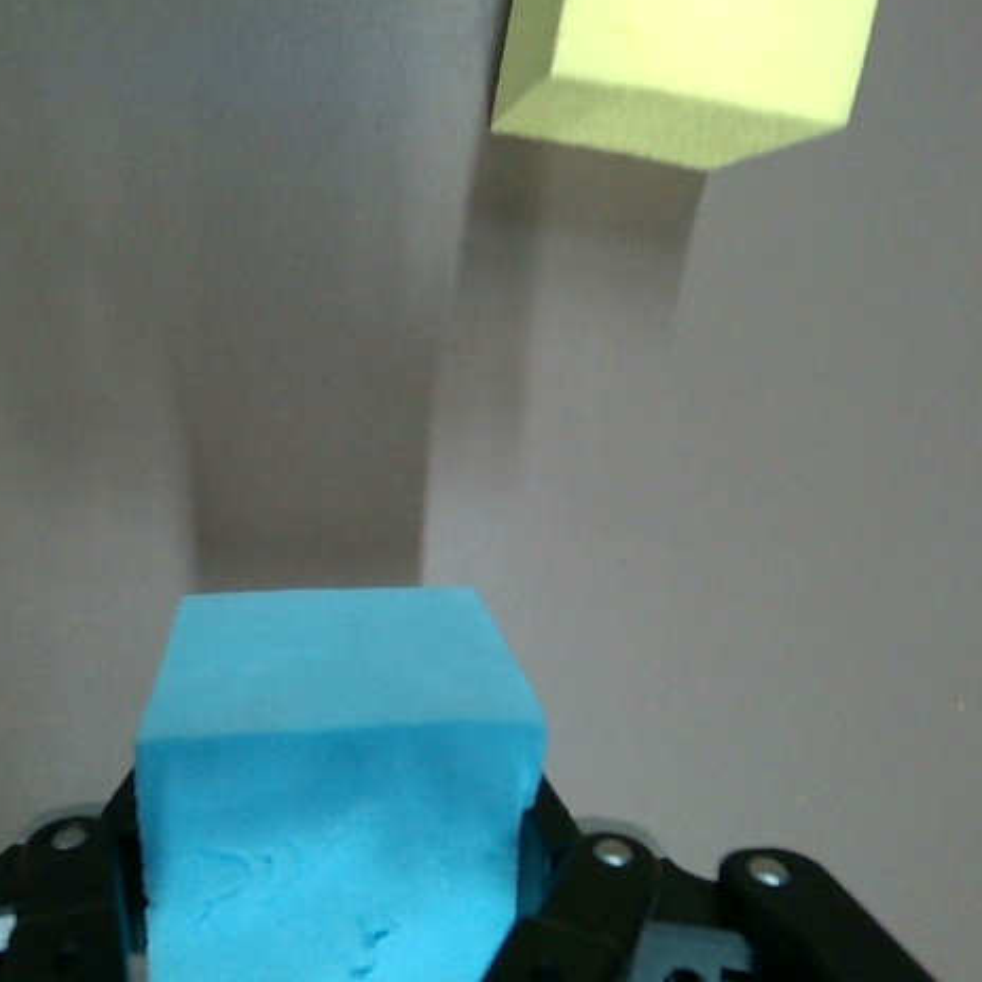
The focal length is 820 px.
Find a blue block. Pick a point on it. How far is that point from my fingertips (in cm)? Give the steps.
Where the fingertips would meet: pixel (344, 792), depth ~ 16.4 cm
Blue block: pixel (339, 743), depth ~ 11.7 cm
Forward = object depth - fingertip depth = 11.7 - 16.4 = -4.7 cm
Right of the fingertips ~ 0.2 cm
Down from the fingertips ~ -2.5 cm
Total distance = sqrt(forward**2 + right**2 + down**2) = sqrt((-4.7)**2 + 0.2**2 + (-2.5)**2) = 5.3 cm
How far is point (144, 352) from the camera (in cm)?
21.3
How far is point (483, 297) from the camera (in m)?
0.217
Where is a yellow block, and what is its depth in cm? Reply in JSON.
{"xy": [688, 66], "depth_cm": 15.3}
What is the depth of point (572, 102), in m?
0.169
